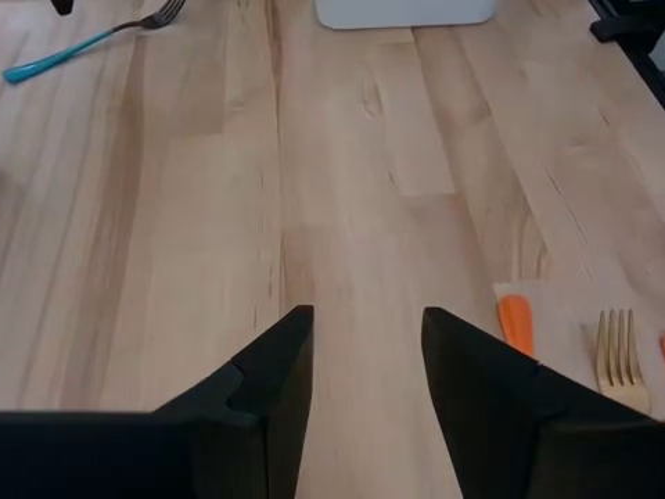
The gripper should point straight at the gold fork at 619,379. How far must it move in each in-plane direction, in mm? No need to be exact.
Answer:
Right 161 mm and down 107 mm
How far does the arm still need to advance before the fingertips are even with the gold fork at 619,379, in mm? No need to be exact.
Answer:
~131 mm
